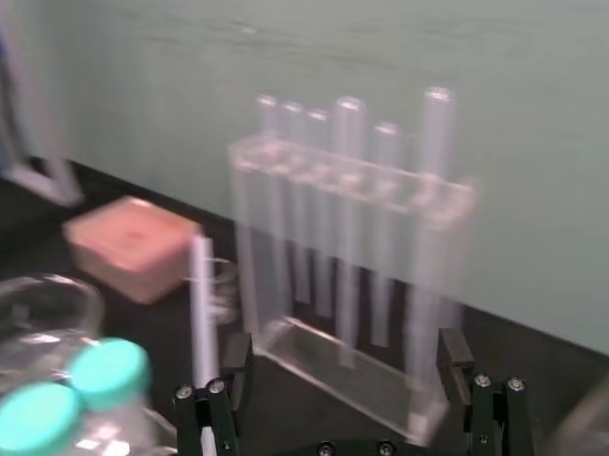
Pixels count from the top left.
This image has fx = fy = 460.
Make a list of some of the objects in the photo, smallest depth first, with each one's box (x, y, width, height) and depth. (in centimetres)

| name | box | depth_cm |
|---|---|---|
| white plastic stick | [372, 122, 29, 225] | 24.6 |
| white plastic stick | [334, 97, 32, 270] | 25.4 |
| white plastic stick | [309, 110, 23, 208] | 27.6 |
| white plastic stick | [283, 102, 28, 202] | 28.9 |
| white plastic stick | [405, 88, 48, 296] | 29.4 |
| clear test tube rack | [230, 88, 246, 356] | 29.9 |
| white plastic stick | [257, 96, 35, 219] | 30.0 |
| clear glass beaker | [211, 258, 28, 67] | 42.1 |
| pink box | [65, 197, 134, 107] | 44.6 |

